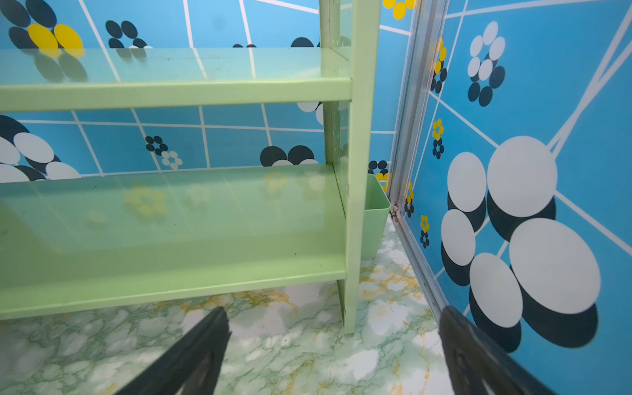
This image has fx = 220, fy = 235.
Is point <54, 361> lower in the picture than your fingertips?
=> yes
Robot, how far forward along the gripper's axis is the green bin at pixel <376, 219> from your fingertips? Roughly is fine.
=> 20 cm
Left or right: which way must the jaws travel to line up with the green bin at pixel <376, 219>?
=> right
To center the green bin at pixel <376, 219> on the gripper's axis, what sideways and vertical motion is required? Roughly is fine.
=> right 6 cm; down 8 cm
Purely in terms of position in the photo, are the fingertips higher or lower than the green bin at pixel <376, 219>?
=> lower
